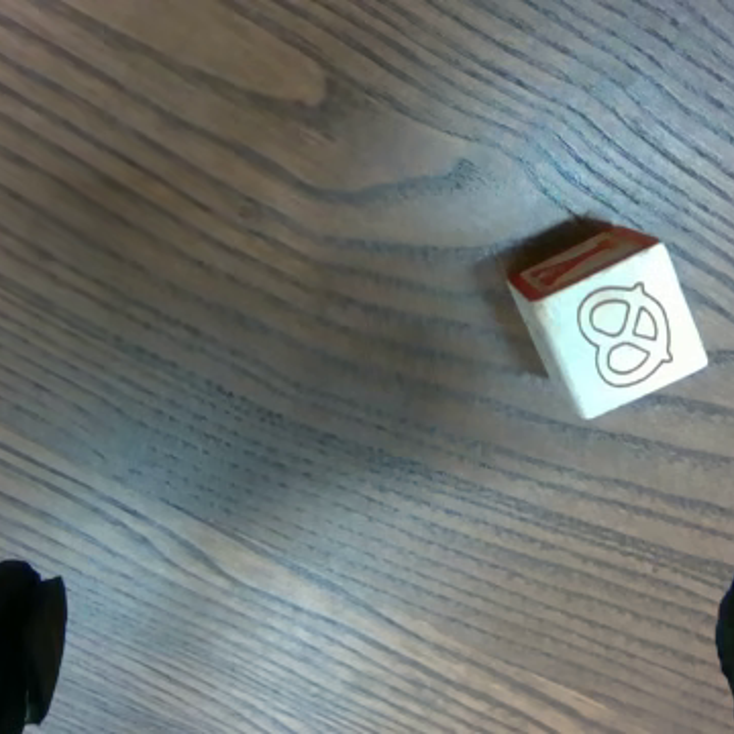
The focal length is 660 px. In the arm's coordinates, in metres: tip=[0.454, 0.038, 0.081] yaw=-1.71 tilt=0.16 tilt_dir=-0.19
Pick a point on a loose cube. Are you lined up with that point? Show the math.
Loose cube: pixel (608, 323)
Going straight down, the gripper lands at: (362, 400)
Error right in the picture ~ 0.052 m
Error up in the picture ~ 0.028 m
Picture right, in the arm's axes = (cos(yaw), sin(yaw)) = (cos(-1.71), sin(-1.71)) = (-0.139, -0.990)
Picture up, in the arm's axes = (-sin(yaw), cos(yaw)) = (0.990, -0.139)
Move = error right * picture right + error up * picture up = 0.052 * (-0.139, -0.990) + 0.028 * (0.990, -0.139) = (0.020, -0.055) m
Goal = tip + move = (0.454, 0.038) + (0.020, -0.055) = (0.474, -0.017) m
Distance to move = sqrt(0.020**2 + (-0.055)**2) = 0.059 m
Lined up (within 0.02 m)? 0.059 >= 0.02, so no
